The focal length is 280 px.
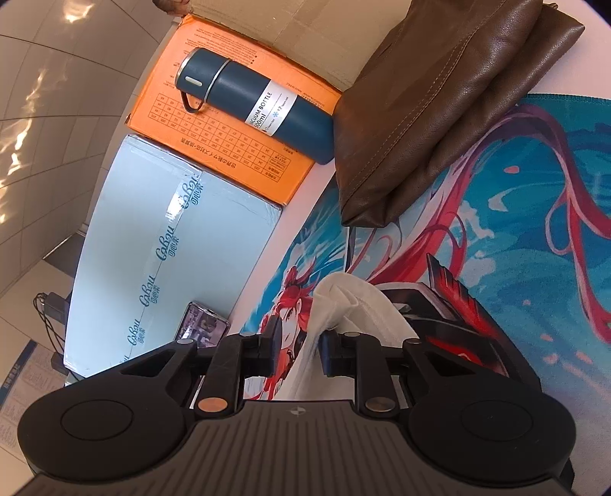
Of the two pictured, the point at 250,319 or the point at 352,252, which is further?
the point at 250,319

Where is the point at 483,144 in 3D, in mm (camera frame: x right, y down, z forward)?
(107, -63, 128)

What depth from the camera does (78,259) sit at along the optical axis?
317.4cm

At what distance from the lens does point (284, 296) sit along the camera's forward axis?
0.972 ft

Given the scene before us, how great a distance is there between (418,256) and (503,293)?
0.196ft

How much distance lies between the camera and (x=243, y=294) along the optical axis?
17.66 inches

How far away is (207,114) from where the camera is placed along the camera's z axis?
36.6 centimetres

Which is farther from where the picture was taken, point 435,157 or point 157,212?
point 157,212

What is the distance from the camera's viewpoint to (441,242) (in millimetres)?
136

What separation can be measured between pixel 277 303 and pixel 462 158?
0.756 feet

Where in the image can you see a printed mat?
[534,229]

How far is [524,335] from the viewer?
7.6 centimetres

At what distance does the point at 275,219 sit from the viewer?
45.3 cm

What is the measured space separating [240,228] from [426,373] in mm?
399

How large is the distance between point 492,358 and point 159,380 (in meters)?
0.11

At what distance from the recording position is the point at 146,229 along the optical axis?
1.311 feet

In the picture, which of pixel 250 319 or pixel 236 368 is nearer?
pixel 236 368

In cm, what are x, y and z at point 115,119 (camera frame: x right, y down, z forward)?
(-258.1, -193.6, 317.5)
